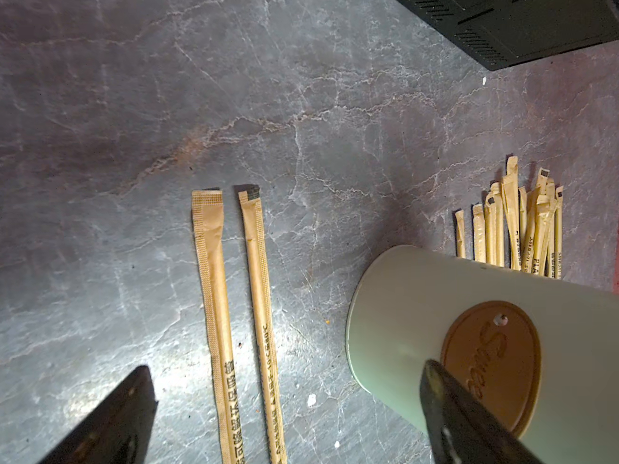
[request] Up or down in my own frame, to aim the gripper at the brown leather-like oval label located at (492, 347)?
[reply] down
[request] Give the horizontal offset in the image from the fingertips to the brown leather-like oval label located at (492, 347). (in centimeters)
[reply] right: 9.3 cm
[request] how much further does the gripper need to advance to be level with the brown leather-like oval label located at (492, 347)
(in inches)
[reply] 1.5 in
